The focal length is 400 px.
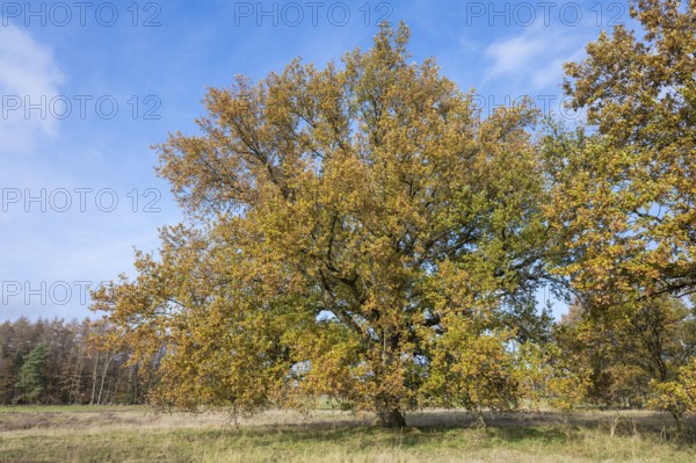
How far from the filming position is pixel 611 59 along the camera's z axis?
601 inches

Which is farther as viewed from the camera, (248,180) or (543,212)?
(248,180)

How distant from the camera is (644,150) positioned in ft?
45.9

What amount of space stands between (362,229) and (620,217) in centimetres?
909

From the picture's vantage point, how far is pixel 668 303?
73.6 feet

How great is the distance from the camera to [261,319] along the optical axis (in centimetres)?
1673

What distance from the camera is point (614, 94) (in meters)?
15.7

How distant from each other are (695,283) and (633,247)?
4.25 metres

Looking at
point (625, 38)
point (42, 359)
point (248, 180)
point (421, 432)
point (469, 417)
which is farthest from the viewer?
point (42, 359)

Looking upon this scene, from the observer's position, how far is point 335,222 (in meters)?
17.6

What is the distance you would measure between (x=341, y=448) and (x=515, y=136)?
17.8 m

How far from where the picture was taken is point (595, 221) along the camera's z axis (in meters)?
13.0

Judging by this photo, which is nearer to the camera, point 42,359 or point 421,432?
point 421,432

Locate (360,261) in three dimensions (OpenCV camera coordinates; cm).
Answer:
(52, 128, 1719)

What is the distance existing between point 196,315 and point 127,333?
2856mm

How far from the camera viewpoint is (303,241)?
51.3 feet

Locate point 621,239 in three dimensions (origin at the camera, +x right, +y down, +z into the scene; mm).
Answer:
(8538, 254, 12617)

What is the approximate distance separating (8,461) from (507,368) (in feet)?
55.8

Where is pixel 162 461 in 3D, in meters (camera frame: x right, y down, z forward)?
(-6.14, 7.62, 13.39)

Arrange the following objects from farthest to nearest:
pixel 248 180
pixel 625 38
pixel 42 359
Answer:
pixel 42 359, pixel 248 180, pixel 625 38

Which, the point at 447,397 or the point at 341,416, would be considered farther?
the point at 341,416

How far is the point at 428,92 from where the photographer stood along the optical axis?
2288 cm

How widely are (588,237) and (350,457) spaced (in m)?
10.2
